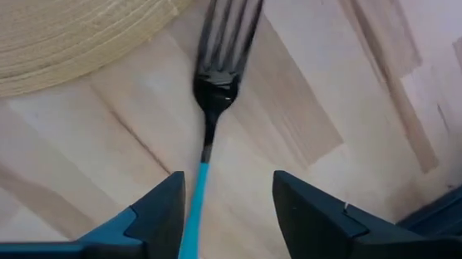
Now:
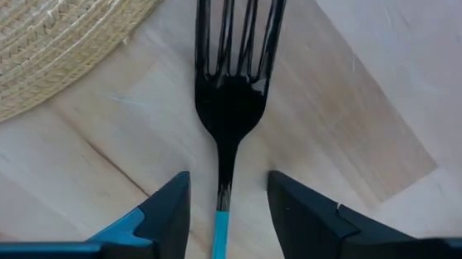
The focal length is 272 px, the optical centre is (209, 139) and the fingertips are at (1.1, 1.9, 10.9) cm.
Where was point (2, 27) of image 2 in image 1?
[61, 20]
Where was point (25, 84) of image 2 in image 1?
[71, 61]
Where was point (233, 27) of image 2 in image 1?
[223, 38]
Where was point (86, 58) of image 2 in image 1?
[120, 48]
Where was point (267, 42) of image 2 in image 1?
[242, 50]
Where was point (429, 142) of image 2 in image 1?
[338, 125]
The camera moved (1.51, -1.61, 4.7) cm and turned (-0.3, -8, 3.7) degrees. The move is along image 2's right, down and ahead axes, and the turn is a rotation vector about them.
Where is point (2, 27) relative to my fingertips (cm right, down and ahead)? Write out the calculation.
In image 1: (61, 20)
Lens distortion: small
With the camera's turn undone = (61, 20) rotated by (0.3, 8, -3.7) degrees = (100, 34)
Disparity in x = 100 − 2 = 98 px
Pixels from centre = 100 − 209 = -109 px
Depth = (focal length × move right − pixels from centre × move ahead) ÷ disparity = (272 × 1.51 − (-109) × 4.7) ÷ 98 = (410.72 − (-512.3)) ÷ 98 = 923.02 ÷ 98 = 9.4 cm
Right of the camera = (x − centre x) × depth ÷ focal length = (2 − 209) × 9.4 ÷ 272 = -7.2 cm
Down from the camera = (y − centre y) × depth ÷ focal length = (27 − 139) × 9.4 ÷ 272 = -3.9 cm
From the fingertips = (right, down, depth) − fingertips = (-7.2, -3.9, 9.4) − (1.1, 1.9, 10.9) = (-8.3, -5.8, -1.5) cm
Between the fingers? no
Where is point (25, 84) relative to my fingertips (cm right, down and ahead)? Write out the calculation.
In image 1: (71, 61)
Lens distortion: small
With the camera's turn undone = (71, 61) rotated by (0.3, 8, -3.7) degrees = (111, 71)
Disparity in x = 111 − 25 = 86 px
Pixels from centre = 111 − 209 = -98 px
Depth = (focal length × move right − pixels from centre × move ahead) ÷ disparity = (272 × 1.51 − (-98) × 4.7) ÷ 86 = (410.72 − (-460.6)) ÷ 86 = 871.32 ÷ 86 = 10.1 cm
Right of the camera = (x − centre x) × depth ÷ focal length = (25 − 209) × 10.1 ÷ 272 = -6.8 cm
Down from the camera = (y − centre y) × depth ÷ focal length = (84 − 139) × 10.1 ÷ 272 = -2.0 cm
From the fingertips = (right, down, depth) − fingertips = (-6.8, -2.0, 10.1) − (1.1, 1.9, 10.9) = (-7.9, -3.9, -0.8) cm
Between the fingers? no
